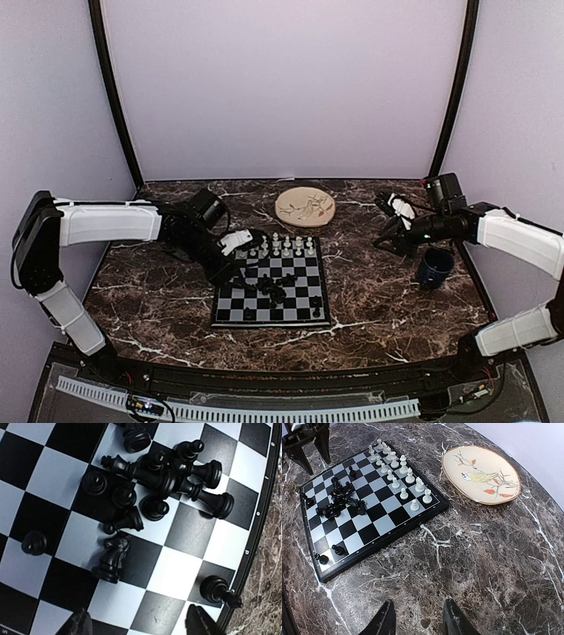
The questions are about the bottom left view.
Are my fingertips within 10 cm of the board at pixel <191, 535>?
yep
